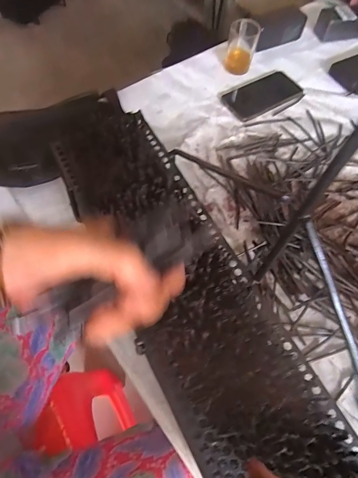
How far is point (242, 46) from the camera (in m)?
0.636
